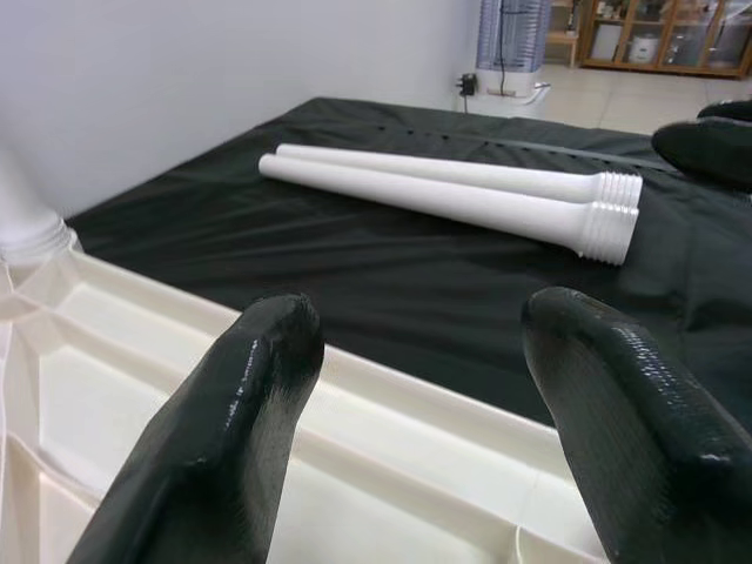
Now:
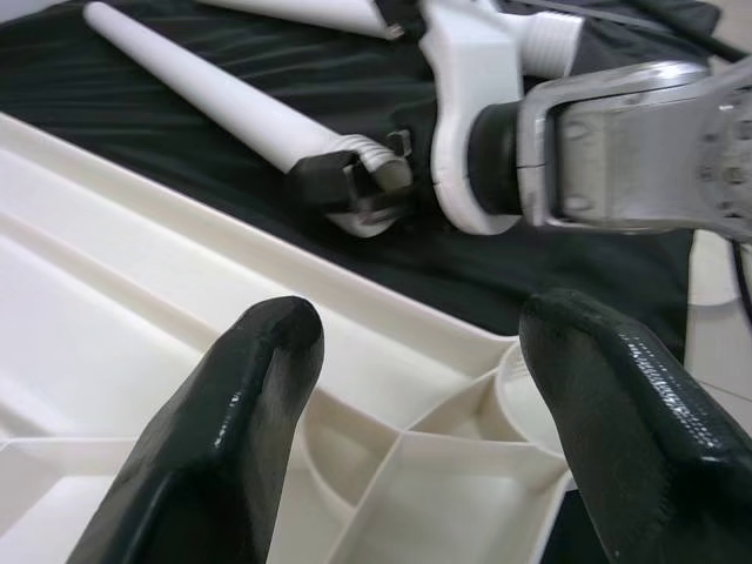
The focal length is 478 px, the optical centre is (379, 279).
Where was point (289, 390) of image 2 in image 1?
on the gripper
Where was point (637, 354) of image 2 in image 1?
on the gripper
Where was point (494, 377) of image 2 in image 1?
hidden
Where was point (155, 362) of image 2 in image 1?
[372, 538]
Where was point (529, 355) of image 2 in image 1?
on the gripper
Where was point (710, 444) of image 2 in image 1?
on the gripper
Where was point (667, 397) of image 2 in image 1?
on the gripper
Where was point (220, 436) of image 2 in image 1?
on the gripper
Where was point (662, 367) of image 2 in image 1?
on the gripper
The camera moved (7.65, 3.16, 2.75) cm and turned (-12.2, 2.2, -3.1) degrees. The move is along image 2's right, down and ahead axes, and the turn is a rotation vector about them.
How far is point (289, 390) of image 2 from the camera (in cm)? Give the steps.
Match in image 1: it moves with the camera, so can't triangulate
Estimated depth: about 8.2 cm
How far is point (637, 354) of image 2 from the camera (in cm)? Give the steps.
Match in image 1: it moves with the camera, so can't triangulate
Estimated depth: about 6.8 cm
